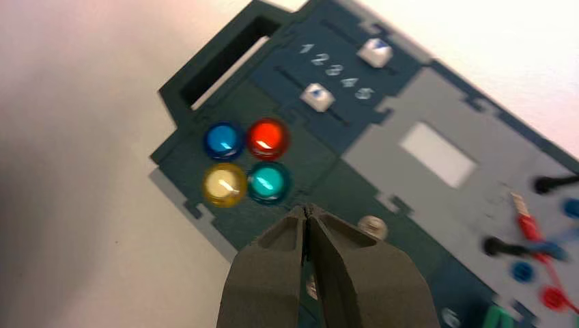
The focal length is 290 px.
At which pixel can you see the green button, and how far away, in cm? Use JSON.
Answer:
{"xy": [270, 182], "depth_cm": 20.7}

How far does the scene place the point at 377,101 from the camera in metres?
0.22

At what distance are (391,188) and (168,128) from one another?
240 mm

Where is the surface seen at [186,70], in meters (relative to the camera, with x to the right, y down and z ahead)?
(-0.083, -0.075, 0.238)

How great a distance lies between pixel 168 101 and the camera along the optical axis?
9.20 inches

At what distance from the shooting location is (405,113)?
218 mm

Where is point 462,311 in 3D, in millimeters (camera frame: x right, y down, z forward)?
(114, 98, 188)

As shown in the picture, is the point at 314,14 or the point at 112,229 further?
the point at 112,229

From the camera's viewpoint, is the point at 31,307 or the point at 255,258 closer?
the point at 255,258

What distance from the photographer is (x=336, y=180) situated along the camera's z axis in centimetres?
21.1

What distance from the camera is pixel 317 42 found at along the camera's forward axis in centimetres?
23.5

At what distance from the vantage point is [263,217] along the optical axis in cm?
21.0

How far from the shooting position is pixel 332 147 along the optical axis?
21.7cm

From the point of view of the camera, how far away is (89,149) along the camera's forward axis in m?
0.32

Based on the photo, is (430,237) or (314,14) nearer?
(430,237)

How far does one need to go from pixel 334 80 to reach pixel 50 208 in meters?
0.33

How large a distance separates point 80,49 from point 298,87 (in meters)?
0.30

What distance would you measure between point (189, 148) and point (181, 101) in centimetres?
4.0
